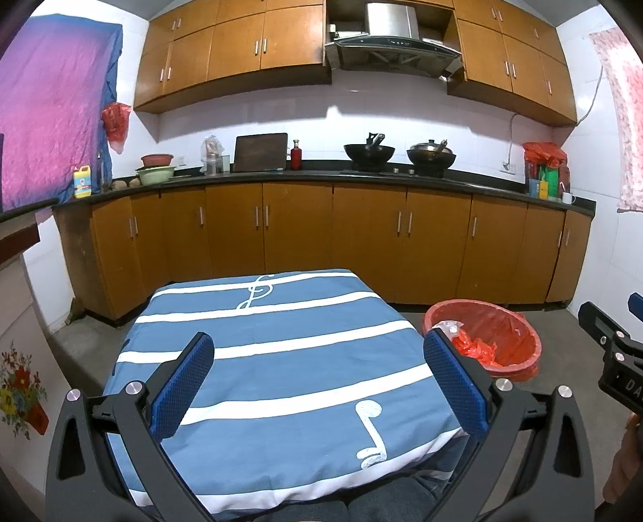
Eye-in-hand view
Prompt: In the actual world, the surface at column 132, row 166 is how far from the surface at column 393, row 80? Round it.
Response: Best guess: 2.2m.

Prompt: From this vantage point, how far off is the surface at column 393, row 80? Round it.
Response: About 1.5m.

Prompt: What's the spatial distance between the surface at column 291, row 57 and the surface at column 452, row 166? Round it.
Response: Just about 1.4m.

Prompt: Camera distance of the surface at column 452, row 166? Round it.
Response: The surface at column 452, row 166 sits about 1.6m away.

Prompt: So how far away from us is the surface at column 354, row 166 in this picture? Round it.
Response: The camera is 1.5m from the surface at column 354, row 166.

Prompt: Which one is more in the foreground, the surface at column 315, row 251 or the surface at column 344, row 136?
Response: Closer: the surface at column 315, row 251

